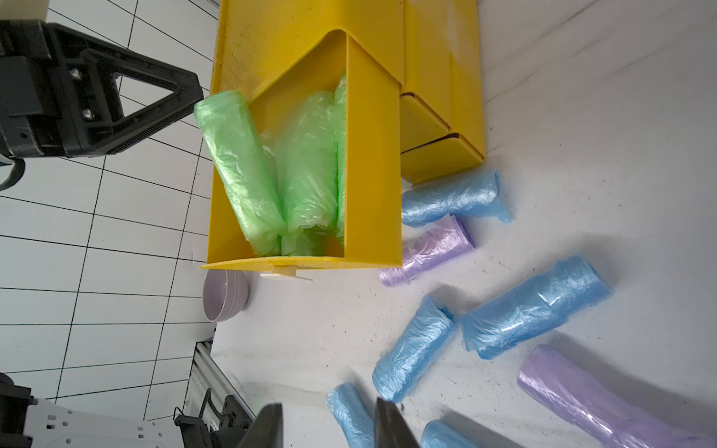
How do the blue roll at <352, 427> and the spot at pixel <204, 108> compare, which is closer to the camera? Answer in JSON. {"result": "spot at pixel <204, 108>"}
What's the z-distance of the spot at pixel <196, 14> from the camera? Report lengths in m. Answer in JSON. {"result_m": 0.649}
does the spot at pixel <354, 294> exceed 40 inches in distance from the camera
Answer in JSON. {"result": false}
